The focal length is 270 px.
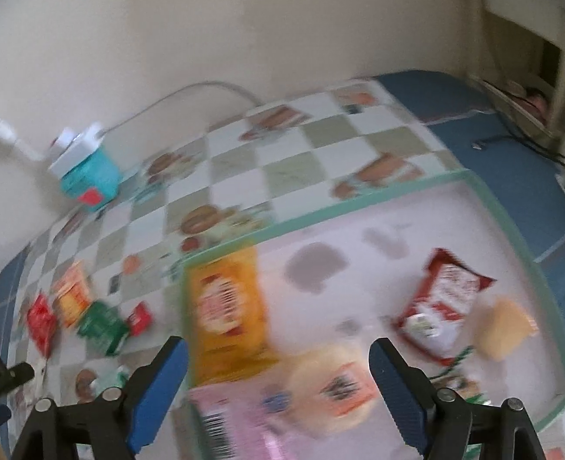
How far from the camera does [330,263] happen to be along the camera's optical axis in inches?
8.82

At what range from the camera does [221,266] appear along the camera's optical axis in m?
0.200

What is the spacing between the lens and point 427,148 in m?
0.276

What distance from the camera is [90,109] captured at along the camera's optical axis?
0.320m

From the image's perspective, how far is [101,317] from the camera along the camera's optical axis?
8.91 inches

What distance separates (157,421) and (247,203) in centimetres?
24.6

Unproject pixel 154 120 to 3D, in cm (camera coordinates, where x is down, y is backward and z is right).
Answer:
(-19.0, -38.4, -21.0)

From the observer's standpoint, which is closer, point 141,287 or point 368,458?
point 368,458

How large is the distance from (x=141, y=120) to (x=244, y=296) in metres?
0.368

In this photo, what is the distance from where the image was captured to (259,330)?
0.554 ft

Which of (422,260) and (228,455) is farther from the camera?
(422,260)

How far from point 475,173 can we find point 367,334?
22.4 cm

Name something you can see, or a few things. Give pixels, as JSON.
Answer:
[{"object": "tray", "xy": [528, 255]}]

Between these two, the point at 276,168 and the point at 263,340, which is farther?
the point at 276,168

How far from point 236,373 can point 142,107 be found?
40.8cm

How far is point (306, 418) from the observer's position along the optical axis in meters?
0.120

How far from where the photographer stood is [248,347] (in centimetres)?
16.0

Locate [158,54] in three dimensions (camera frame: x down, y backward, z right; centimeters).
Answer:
(-26.9, -30.5, -17.8)
